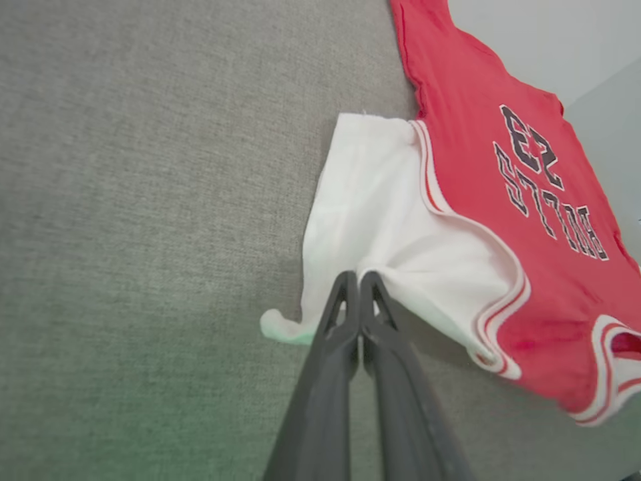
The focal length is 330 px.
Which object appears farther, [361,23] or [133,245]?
[361,23]

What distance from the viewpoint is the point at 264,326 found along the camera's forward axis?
0.131 metres

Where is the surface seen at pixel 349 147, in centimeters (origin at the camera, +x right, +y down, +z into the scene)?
(1.5, -4.8, 16.8)

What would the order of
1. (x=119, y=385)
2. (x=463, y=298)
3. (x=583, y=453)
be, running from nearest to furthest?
(x=119, y=385)
(x=463, y=298)
(x=583, y=453)

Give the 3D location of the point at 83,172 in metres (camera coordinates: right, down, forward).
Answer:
(-0.081, -0.023, 0.120)

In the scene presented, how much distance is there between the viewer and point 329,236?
14.7cm

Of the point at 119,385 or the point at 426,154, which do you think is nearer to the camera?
the point at 119,385

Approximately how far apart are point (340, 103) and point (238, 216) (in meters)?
0.096

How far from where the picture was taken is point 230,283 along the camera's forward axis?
0.426 ft

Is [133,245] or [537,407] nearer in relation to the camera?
[133,245]

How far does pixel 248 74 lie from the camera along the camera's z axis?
0.164 m

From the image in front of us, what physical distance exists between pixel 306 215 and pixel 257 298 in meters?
0.043

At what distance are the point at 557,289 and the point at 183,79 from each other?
0.248 metres

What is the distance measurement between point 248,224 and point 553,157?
1.037 feet

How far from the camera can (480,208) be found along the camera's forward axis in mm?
193

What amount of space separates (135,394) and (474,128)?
252 mm

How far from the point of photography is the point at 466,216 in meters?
0.181

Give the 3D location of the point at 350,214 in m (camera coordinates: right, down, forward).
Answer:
(0.014, -0.012, 0.152)

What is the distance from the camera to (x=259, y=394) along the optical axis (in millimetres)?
126

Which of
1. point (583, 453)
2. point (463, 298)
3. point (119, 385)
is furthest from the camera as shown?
point (583, 453)

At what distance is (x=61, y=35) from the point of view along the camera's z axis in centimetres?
13.3

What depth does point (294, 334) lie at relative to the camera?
0.428 ft

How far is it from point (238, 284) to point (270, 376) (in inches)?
1.46
